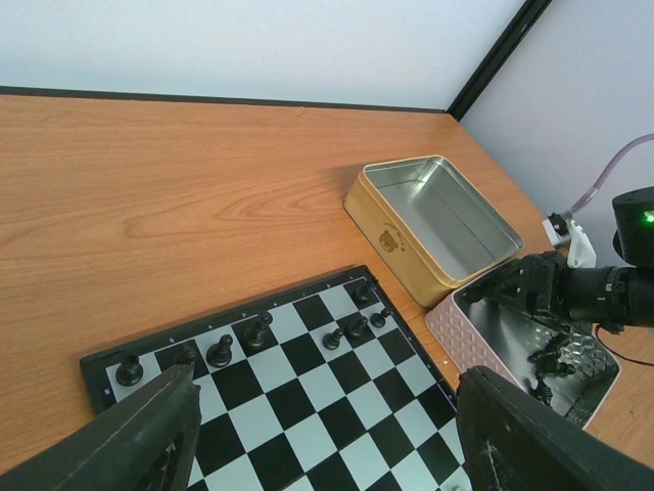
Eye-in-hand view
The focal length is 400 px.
In camera coordinates, the point at (464, 273) has a depth of fifty-three centimetres.
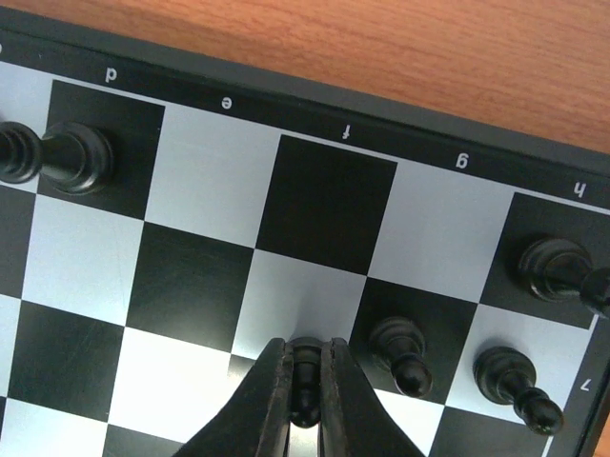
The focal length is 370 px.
In camera coordinates, the point at (439, 206) has a depth of ten centimetres.
